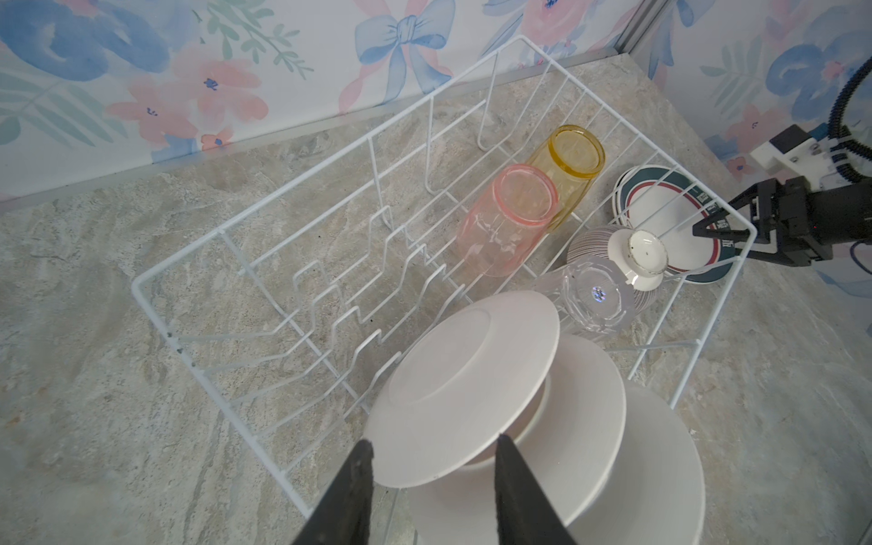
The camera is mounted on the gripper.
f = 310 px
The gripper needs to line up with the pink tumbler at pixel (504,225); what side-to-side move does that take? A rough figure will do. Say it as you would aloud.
Three inches right.
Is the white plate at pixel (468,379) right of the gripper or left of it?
Right.
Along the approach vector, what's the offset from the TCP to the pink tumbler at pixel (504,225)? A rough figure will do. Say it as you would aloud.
Eight inches.
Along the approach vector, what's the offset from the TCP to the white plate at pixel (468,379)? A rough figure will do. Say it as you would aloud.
Three inches.
